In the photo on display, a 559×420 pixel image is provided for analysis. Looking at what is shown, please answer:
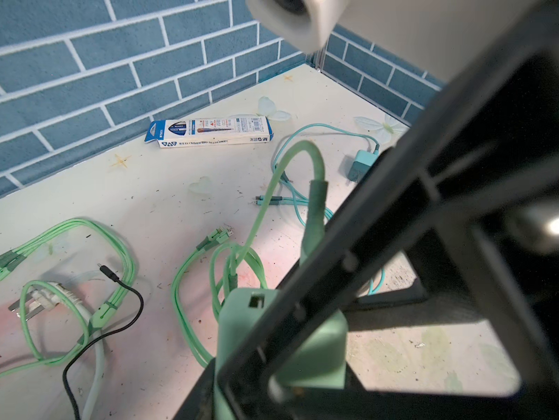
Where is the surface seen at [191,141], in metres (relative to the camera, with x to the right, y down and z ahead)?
(-0.146, -0.102, 0.392)

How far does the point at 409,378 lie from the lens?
0.234 meters

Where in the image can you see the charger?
[238,319]

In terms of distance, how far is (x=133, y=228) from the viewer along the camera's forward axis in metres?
0.305

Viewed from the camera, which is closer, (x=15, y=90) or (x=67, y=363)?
(x=67, y=363)

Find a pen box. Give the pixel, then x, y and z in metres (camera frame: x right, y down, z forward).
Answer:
[209,132], at (-0.117, -0.117, 0.395)

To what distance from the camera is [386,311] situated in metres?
0.087

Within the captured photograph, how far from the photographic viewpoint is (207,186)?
1.161 feet

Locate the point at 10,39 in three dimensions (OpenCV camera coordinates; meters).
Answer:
(-0.301, -0.178, 0.272)

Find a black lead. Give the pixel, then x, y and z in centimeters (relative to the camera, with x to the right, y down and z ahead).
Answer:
(109, 274), at (-18.5, 6.5, 24.7)

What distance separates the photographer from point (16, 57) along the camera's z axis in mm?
282

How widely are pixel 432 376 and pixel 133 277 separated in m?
0.345

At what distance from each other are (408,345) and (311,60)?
0.618 meters

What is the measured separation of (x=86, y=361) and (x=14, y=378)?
0.062 meters

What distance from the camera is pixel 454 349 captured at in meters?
0.254

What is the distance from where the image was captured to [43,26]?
0.285m

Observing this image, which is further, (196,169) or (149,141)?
(149,141)

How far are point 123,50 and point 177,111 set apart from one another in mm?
120

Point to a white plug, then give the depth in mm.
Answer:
(43, 296), 225 mm

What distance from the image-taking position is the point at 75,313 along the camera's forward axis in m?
0.233

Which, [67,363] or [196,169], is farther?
[196,169]
